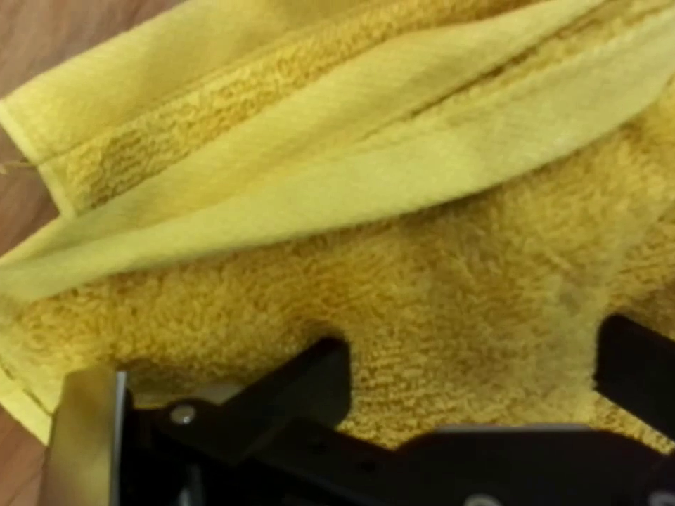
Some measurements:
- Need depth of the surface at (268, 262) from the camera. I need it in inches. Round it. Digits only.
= 5
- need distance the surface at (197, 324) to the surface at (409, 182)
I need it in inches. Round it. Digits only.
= 3
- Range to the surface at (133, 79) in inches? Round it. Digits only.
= 5
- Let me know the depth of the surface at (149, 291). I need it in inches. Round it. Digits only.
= 5
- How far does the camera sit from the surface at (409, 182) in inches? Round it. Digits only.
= 5
